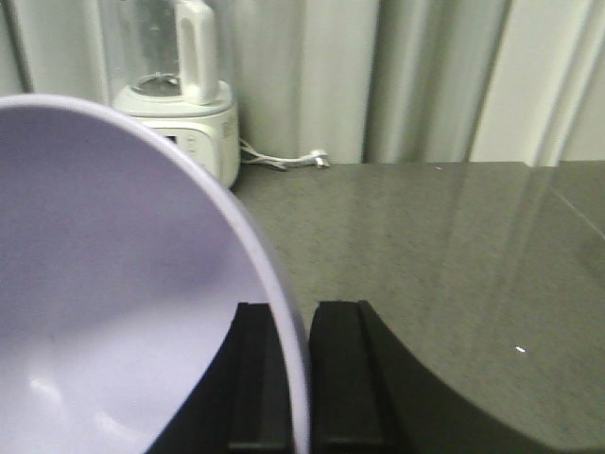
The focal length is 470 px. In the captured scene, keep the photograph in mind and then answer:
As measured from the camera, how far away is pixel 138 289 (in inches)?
6.14

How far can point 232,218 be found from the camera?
0.095 metres

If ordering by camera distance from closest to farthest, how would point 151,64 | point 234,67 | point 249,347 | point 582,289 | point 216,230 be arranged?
point 249,347
point 216,230
point 582,289
point 151,64
point 234,67

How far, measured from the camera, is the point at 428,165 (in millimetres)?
974

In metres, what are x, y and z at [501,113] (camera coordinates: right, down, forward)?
(0.393, -0.193, 0.942)

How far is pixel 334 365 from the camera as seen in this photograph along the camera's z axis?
8.9 cm

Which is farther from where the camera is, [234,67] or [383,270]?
[234,67]

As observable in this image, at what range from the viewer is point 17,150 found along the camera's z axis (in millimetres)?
126

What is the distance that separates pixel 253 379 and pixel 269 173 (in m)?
0.843

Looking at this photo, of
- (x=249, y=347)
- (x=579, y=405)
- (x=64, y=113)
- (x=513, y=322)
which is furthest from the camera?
(x=513, y=322)

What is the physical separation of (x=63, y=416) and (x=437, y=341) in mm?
480

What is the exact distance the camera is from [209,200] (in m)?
0.129

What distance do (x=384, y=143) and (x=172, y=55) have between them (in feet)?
1.471

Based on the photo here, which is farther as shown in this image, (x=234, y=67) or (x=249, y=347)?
(x=234, y=67)

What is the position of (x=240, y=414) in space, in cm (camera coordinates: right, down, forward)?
(-1.0, 3.2, 7.4)

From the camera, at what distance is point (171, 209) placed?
140 millimetres

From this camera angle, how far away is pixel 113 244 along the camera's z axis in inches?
5.96

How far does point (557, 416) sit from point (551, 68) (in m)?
0.667

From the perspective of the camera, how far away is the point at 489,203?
846mm

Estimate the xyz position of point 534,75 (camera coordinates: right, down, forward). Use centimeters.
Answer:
(43.8, -25.8, 90.2)

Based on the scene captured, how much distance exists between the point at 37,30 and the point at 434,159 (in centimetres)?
78.2

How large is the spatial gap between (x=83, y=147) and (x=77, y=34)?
0.841 m

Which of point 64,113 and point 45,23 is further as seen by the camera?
point 45,23
